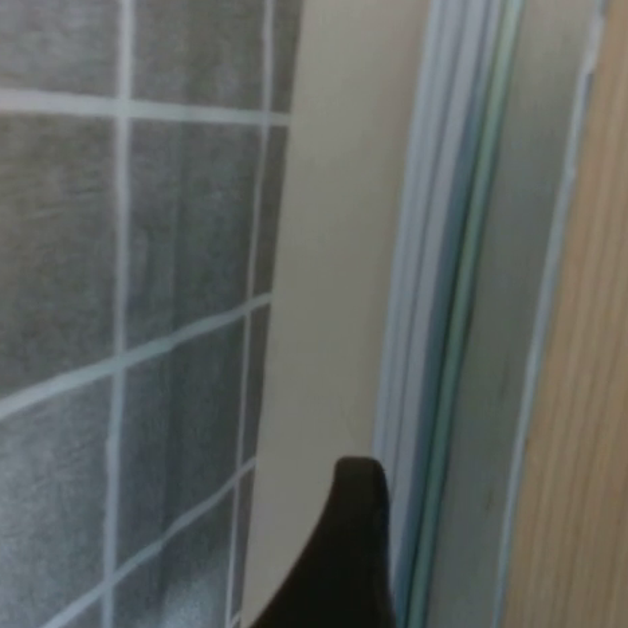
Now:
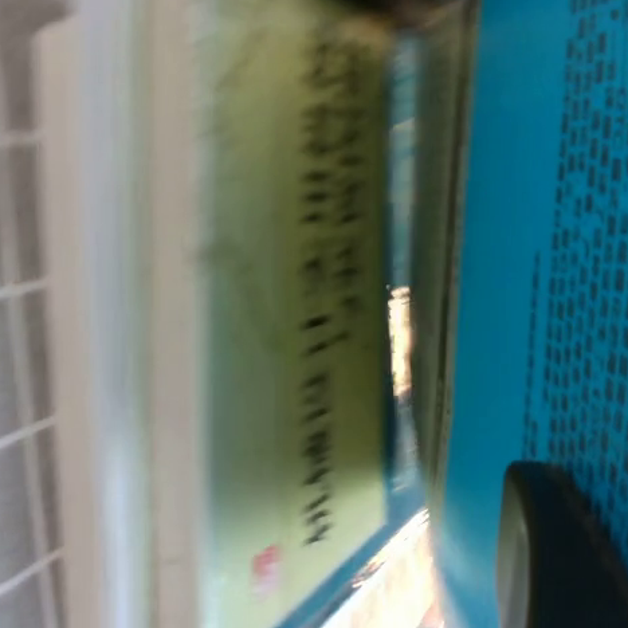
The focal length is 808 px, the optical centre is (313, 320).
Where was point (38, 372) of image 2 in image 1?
[258, 406]
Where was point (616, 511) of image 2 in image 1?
moved
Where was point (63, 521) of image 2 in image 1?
[250, 582]
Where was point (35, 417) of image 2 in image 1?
[247, 461]
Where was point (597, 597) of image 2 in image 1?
on the gripper
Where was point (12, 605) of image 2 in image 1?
out of view
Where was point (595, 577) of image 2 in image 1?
on the gripper
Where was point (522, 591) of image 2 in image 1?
on the gripper
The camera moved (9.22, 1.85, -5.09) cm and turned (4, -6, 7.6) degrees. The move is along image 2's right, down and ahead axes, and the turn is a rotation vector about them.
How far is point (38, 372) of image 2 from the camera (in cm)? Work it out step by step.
In image 1: (258, 406)
Lens distortion: small
Without the rotation = (258, 406) rotated by (-4, 6, -7.6) degrees = (358, 464)
Disparity in x = 358 - 38 = 320 px
Pixels from centre = 358 - 313 = 45 px
Depth = (focal length · move right - pixels from centre · move ahead) / disparity = (808 · 9.22 - 45 · (-5.09)) / 320 = (7449.76 - (-229.05)) / 320 = 7678.81 / 320 = 24.0 cm
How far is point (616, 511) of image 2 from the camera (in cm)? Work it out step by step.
In image 1: it moved, so can't triangulate
Depth ≈ 9.6 cm
